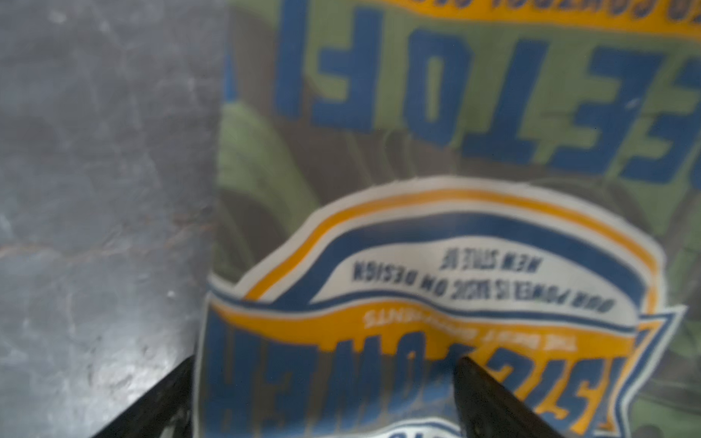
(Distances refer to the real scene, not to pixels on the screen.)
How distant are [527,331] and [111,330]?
13.8 cm

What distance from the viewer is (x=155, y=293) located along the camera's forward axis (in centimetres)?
8.1

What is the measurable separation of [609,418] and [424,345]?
79 millimetres

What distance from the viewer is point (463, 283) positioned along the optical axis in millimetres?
83

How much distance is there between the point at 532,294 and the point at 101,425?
15.4 centimetres

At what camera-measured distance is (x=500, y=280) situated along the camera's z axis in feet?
0.277

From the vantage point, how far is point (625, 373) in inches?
3.84

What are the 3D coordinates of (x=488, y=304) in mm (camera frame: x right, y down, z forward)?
(44, 26, 85)

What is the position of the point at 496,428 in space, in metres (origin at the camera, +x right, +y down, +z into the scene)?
(0.041, 0.055, 0.074)

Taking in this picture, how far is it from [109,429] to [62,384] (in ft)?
0.146

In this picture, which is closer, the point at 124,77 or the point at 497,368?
the point at 124,77

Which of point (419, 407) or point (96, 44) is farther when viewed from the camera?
point (419, 407)

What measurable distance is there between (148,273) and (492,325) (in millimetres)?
114

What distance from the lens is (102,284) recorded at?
0.251 ft

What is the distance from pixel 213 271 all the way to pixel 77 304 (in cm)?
4.5

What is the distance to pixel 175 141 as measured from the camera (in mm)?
75

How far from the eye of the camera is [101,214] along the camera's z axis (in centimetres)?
7.3

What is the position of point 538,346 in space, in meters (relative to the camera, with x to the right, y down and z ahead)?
(0.062, 0.040, 0.090)

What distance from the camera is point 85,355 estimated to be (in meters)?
0.079

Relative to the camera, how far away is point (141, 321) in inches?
3.21
